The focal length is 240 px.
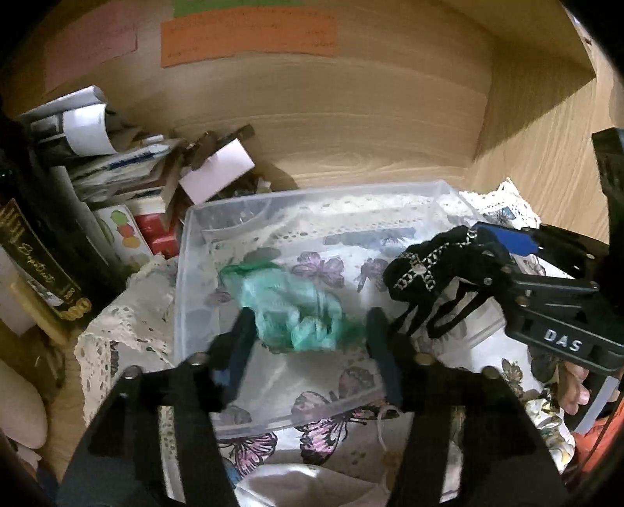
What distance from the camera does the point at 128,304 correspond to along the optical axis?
12.8cm

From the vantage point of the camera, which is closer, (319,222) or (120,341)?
(120,341)

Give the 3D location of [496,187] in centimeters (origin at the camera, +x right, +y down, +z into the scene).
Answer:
(35.3, -12.3, 34.6)

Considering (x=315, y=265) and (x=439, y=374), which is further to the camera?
(x=315, y=265)

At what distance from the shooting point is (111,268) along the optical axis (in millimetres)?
172

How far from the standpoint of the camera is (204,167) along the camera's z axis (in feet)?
0.66

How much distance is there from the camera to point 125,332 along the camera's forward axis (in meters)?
0.11

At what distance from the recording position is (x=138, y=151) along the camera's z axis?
14.2 cm

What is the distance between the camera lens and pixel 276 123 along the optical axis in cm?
26.2

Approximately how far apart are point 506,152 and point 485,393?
449mm

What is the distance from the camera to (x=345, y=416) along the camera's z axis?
0.13m

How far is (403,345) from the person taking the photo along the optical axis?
0.09 m

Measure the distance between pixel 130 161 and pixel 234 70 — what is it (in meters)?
0.15

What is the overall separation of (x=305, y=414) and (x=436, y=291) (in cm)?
12.1

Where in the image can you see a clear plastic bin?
(183, 281)

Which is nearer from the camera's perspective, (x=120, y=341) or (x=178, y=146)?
(x=120, y=341)

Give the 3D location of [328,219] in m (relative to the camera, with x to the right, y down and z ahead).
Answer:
(0.019, -0.038, 0.274)

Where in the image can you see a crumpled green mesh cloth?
(289, 308)

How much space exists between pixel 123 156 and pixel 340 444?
266 mm
